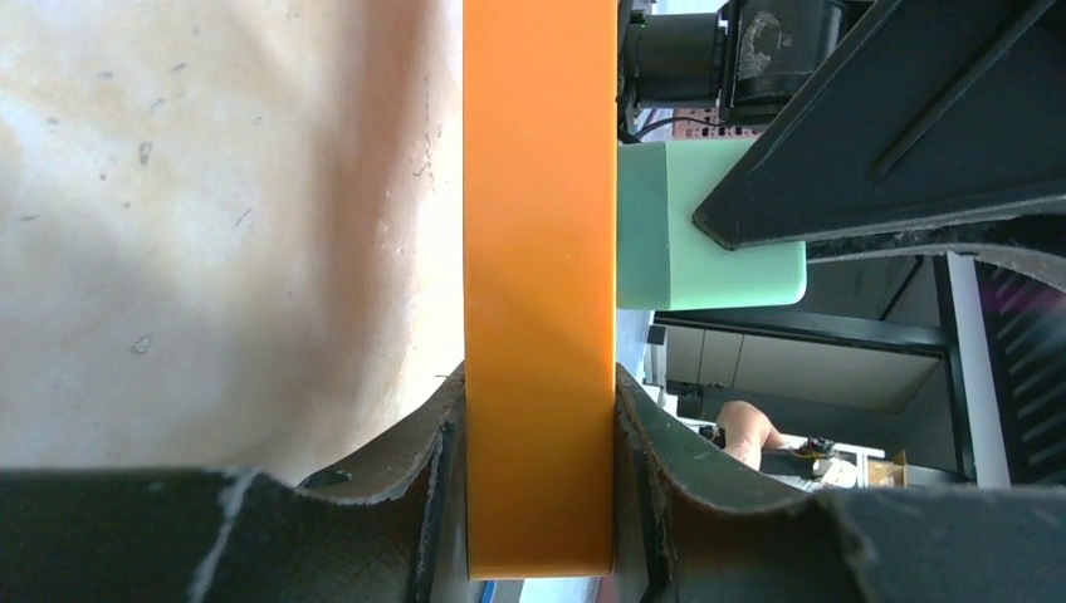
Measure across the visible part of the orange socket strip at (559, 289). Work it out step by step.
Physical size ~ 3.0 cm
Edges: (465, 289), (614, 289)
Size in pixels = 614 - 465 = 149 px
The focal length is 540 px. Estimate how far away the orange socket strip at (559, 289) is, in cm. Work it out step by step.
Distance = focal length * physical size / size in pixels = 540 * 3.0 / 149 = 10.9 cm
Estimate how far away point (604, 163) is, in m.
0.108
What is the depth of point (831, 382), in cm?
473.4
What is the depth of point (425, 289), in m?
0.164
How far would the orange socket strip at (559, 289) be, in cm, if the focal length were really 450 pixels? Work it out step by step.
Distance = focal length * physical size / size in pixels = 450 * 3.0 / 149 = 9.1 cm
